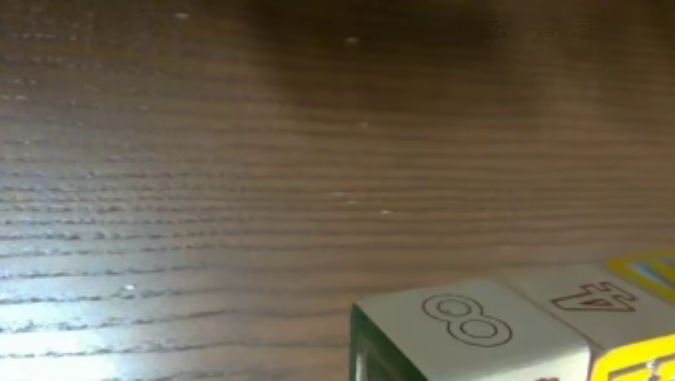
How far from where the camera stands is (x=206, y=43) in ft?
0.556

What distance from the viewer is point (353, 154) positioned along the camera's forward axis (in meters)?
0.197

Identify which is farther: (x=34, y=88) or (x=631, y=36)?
(x=631, y=36)

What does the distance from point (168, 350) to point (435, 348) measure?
12.1 centimetres

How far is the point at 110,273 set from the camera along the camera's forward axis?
0.175 m

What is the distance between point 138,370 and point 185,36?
10.0 centimetres

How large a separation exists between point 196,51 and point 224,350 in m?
0.093

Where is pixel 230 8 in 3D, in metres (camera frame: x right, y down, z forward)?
(-0.029, -0.049, 0.170)

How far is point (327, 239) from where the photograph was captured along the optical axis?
202 mm

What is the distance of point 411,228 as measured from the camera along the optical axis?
0.214 meters

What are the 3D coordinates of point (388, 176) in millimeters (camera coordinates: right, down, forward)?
(18, -4, 204)

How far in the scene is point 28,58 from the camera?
0.153 m

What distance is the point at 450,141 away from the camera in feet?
0.692

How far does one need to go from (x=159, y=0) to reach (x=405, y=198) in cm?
9.9

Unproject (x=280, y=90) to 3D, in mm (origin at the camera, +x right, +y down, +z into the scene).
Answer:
(-16, -29, 182)

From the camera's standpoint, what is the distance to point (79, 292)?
17.3 cm

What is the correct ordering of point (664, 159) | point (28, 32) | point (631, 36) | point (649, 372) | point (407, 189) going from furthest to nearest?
point (664, 159), point (631, 36), point (407, 189), point (28, 32), point (649, 372)

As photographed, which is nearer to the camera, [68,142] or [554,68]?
[68,142]

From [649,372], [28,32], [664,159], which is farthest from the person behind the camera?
[664,159]

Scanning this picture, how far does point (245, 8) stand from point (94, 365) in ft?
0.367

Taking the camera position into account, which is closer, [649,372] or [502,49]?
[649,372]

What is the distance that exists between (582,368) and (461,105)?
0.427 feet

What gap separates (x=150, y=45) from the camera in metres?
0.164
